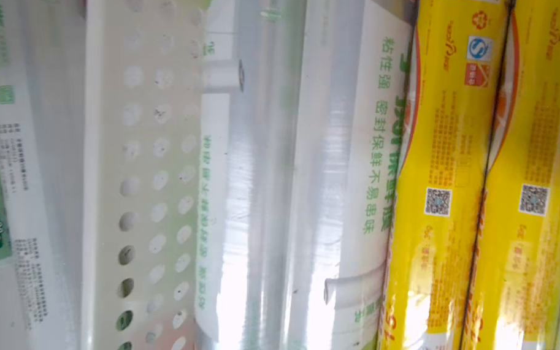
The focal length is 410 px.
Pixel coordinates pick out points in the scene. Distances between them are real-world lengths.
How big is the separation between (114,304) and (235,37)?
119 millimetres

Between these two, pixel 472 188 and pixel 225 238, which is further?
pixel 225 238

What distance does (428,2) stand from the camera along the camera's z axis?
0.154 metres

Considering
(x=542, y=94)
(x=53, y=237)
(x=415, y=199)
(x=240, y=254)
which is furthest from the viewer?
(x=53, y=237)

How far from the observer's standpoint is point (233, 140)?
0.646ft

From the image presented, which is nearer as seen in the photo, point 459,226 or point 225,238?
point 459,226

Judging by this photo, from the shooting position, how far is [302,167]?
18.5 centimetres

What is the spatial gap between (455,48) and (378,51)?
0.031m

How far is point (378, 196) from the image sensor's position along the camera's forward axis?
17.5 centimetres

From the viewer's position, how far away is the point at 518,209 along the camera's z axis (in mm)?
145

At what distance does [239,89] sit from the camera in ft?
0.625

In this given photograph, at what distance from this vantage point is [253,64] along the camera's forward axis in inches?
7.33

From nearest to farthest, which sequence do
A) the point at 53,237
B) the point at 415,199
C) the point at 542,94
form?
the point at 542,94
the point at 415,199
the point at 53,237

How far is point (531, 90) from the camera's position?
137mm

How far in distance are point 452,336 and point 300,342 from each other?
0.069 meters

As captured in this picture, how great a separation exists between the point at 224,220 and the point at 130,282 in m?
0.047

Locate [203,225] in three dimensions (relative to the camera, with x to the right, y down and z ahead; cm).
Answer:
(-3.3, 2.2, 21.7)

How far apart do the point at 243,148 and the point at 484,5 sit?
0.117m

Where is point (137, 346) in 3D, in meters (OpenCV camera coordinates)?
(-0.061, 0.073, 0.222)

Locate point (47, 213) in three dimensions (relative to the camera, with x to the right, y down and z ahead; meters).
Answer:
(-0.114, 0.017, 0.261)

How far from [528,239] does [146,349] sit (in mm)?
183

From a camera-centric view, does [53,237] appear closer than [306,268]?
No

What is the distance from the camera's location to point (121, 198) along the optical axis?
0.197m
